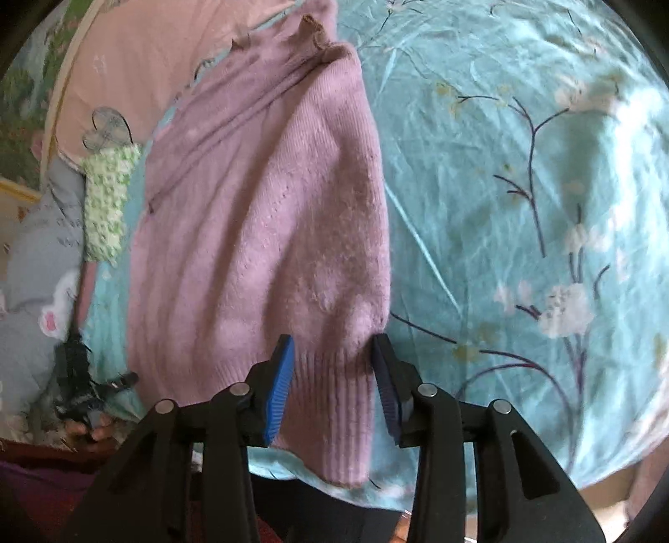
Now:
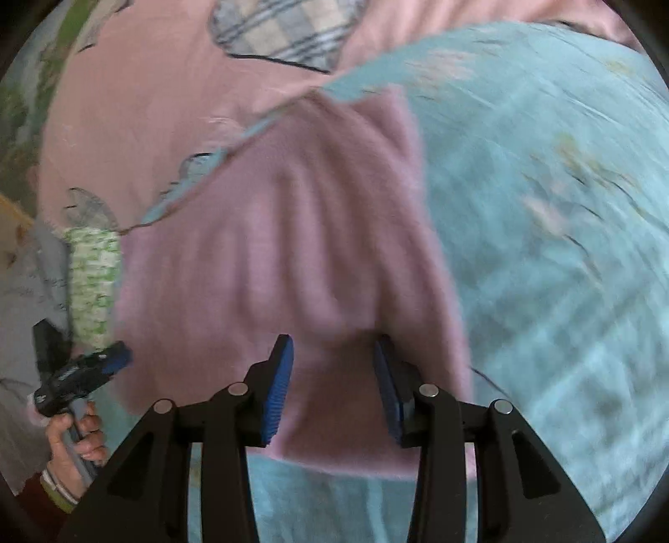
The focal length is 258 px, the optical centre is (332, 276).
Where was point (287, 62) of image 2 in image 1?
out of view
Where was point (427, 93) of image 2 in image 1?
out of view
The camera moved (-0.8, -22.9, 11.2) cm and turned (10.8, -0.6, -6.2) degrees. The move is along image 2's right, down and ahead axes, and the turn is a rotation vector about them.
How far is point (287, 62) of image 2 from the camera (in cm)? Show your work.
Same point in image 1: out of view, so can't triangulate
Estimated depth: about 22.5 cm
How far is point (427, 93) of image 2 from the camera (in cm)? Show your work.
Same point in image 1: out of view, so can't triangulate
Estimated depth: about 15.8 cm
